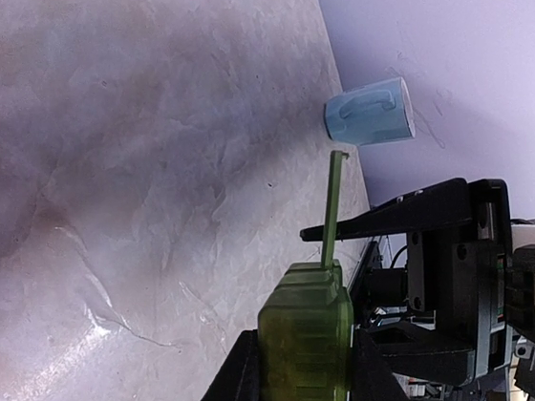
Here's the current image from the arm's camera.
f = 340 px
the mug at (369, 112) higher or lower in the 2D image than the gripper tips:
higher
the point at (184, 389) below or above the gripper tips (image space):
below
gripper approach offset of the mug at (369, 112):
13 inches
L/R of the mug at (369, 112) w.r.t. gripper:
right
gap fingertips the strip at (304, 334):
1 inch
